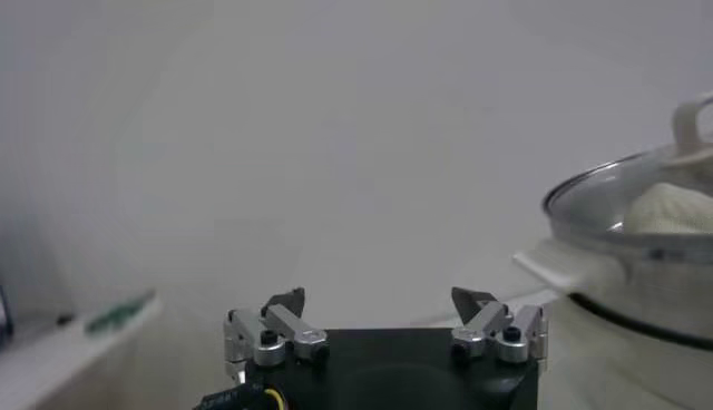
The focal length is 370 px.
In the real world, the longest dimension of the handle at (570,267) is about 7.6cm.
